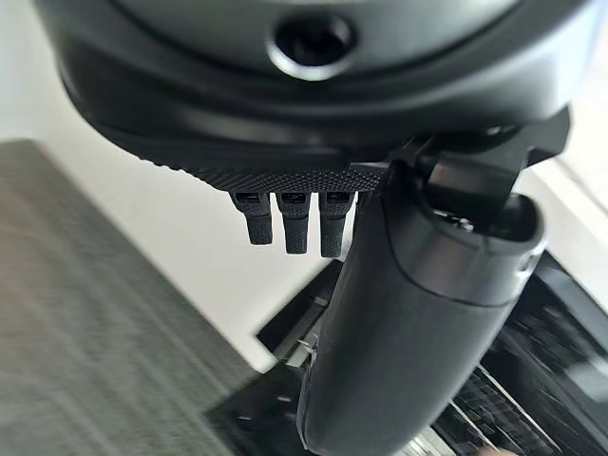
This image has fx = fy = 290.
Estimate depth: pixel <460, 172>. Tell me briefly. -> Along the camera's viewing axis, pixel <460, 172> is 0.057 m out.
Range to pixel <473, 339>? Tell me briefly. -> From the lens, pixel <473, 339> is about 0.066 m away.
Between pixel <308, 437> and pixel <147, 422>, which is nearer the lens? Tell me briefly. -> Comparing pixel <147, 422> with pixel <308, 437>, the nearer to the camera is pixel <308, 437>.
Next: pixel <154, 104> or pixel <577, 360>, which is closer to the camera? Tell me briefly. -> Comparing pixel <154, 104> with pixel <577, 360>, the nearer to the camera is pixel <154, 104>.
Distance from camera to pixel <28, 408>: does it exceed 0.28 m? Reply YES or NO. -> YES
